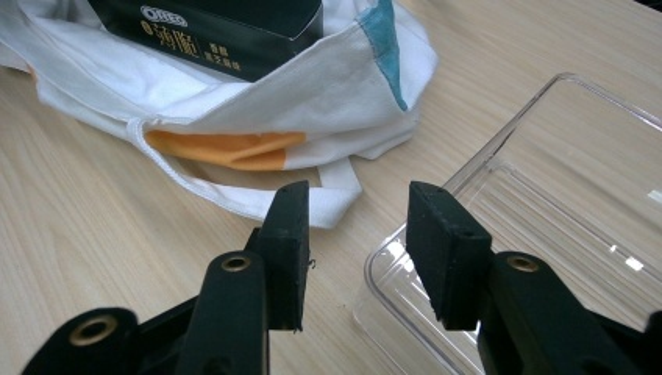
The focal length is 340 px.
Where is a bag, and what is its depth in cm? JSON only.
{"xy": [330, 110], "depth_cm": 17.9}
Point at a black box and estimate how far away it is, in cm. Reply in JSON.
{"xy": [239, 36], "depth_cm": 23.0}
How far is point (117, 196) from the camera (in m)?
0.215
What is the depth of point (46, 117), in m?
0.246
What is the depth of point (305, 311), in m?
0.183
